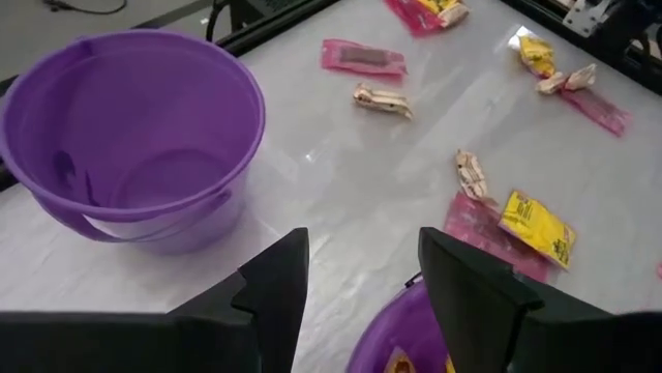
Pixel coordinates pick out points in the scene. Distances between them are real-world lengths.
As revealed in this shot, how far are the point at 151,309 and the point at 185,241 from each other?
0.06 metres

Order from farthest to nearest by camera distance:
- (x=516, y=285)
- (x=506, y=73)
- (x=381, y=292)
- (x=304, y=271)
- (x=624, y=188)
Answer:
(x=506, y=73), (x=624, y=188), (x=381, y=292), (x=304, y=271), (x=516, y=285)

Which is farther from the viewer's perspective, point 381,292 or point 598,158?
point 598,158

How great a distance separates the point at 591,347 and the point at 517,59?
0.58m

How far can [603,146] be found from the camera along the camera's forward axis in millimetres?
452

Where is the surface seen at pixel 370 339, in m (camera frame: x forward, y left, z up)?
(0.147, -0.016, -0.066)

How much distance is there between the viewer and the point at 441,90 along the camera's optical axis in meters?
0.44

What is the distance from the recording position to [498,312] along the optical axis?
0.208 ft

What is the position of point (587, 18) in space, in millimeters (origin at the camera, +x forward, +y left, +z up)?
(582, -444, 301)

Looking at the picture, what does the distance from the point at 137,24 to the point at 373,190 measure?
1.72 meters

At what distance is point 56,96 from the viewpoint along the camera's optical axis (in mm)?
216

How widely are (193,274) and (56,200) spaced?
0.13m

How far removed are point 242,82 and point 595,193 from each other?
427 millimetres

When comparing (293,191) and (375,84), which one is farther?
(375,84)

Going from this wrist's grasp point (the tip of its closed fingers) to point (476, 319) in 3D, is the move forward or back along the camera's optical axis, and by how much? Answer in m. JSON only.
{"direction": "back", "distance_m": 0.038}

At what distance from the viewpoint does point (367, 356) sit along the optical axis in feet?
0.47

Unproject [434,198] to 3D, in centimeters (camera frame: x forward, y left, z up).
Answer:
(35.6, -10.7, -0.9)

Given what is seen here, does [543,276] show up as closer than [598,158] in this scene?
Yes

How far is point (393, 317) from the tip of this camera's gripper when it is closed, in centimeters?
5.8

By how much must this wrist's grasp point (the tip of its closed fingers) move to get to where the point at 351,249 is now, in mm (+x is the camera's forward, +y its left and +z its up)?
(199, -6, -35)

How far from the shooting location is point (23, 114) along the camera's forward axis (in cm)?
19.5

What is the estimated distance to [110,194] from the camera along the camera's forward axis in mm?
277

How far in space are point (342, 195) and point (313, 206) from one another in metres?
0.03

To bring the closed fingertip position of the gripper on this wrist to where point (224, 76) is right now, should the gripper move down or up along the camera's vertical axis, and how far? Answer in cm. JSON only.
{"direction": "up", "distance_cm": 10.3}

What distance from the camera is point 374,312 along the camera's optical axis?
28.5cm

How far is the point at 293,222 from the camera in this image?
31.2 centimetres

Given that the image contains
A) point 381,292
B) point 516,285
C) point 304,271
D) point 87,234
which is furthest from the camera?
point 381,292
